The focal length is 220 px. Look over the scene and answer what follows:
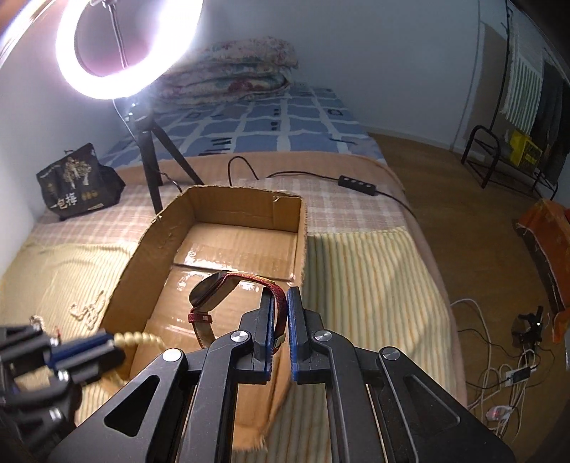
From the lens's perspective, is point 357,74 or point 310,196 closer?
point 310,196

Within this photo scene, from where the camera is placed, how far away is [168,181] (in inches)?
16.06

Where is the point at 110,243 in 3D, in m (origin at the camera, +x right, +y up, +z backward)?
(-0.288, -0.010, -0.293)

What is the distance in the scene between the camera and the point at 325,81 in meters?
1.161

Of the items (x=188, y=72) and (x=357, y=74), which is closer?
(x=188, y=72)

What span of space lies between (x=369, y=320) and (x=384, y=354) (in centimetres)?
16.3

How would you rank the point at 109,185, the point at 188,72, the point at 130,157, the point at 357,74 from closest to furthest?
the point at 109,185 → the point at 130,157 → the point at 188,72 → the point at 357,74

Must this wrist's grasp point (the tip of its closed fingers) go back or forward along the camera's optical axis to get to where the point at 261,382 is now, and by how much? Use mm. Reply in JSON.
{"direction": "back", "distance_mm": 64}

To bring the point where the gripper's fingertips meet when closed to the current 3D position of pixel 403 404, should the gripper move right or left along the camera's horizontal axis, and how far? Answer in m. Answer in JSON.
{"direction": "right", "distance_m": 0.034}

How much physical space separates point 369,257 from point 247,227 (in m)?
0.169

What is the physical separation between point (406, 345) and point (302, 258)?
150 mm

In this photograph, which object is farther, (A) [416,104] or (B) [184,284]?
(A) [416,104]

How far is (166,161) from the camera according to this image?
46.3cm

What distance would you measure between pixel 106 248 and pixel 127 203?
12.5 centimetres

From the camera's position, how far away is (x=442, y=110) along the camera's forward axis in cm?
113.2

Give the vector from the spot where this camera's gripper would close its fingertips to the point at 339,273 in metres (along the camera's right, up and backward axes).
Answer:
(0.069, -0.007, -0.122)

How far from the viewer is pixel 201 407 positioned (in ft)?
0.140

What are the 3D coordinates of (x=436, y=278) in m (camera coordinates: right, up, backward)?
(0.223, -0.059, -0.251)

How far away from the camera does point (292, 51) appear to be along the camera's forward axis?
71.8 cm

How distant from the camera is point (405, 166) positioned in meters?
1.100

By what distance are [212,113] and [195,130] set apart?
0.193 m

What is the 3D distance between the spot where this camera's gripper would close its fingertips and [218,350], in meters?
0.065

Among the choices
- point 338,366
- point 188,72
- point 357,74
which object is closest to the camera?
point 338,366

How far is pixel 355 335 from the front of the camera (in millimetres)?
201

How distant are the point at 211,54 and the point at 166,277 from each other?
0.957m

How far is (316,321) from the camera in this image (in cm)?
9.2

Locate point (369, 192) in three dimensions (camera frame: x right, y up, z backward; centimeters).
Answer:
(15.7, 7.7, -35.6)
